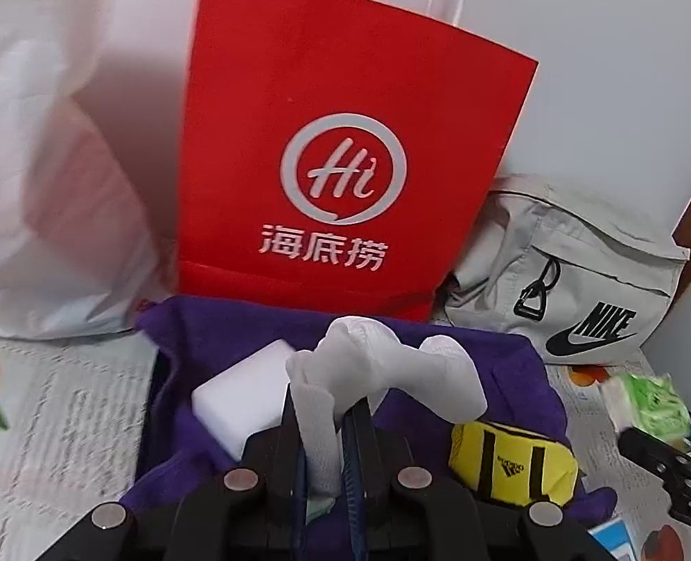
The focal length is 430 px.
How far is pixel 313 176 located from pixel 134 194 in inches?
5.38

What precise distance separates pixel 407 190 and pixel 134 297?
22.6cm

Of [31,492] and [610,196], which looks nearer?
[31,492]

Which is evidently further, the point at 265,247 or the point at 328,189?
the point at 265,247

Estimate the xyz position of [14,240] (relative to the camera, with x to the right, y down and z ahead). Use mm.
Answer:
(-188, -24, 189)

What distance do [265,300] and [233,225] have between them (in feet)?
0.245

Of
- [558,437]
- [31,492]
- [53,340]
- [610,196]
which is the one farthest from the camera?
[610,196]

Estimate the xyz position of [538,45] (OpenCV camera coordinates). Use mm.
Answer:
(200, -240, 355)

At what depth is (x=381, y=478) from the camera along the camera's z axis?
75 mm

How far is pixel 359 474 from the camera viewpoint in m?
0.079

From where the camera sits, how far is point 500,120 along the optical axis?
272 millimetres

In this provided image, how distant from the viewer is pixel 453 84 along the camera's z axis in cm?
25.2

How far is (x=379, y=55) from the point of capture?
0.776ft

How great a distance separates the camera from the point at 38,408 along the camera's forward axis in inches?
9.36

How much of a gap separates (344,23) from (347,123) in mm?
67

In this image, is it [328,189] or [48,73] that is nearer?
[48,73]

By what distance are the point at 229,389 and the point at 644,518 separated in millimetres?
419

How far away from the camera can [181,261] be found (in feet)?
1.076

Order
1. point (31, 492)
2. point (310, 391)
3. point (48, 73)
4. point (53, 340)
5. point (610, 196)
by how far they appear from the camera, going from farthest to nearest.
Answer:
point (610, 196)
point (53, 340)
point (31, 492)
point (48, 73)
point (310, 391)

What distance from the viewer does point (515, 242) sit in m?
0.373

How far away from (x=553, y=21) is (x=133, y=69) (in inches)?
16.11

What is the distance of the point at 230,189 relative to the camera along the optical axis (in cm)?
28.7

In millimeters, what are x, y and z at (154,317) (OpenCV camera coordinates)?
(-137, 26, 284)
